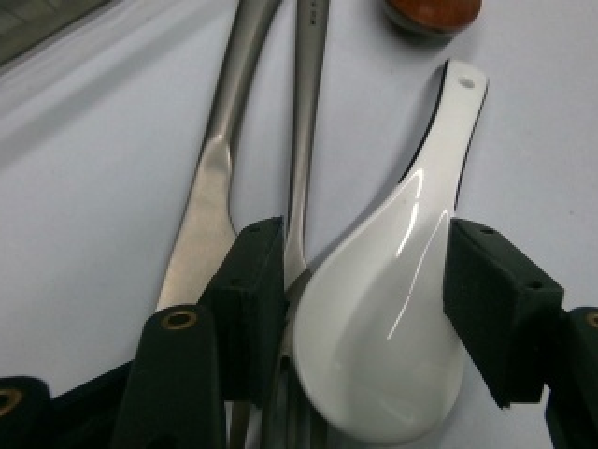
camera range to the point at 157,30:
156 mm.
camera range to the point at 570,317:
61 mm.
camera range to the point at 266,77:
149 mm.
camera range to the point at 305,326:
92 mm.
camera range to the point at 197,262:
120 mm.
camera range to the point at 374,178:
133 mm.
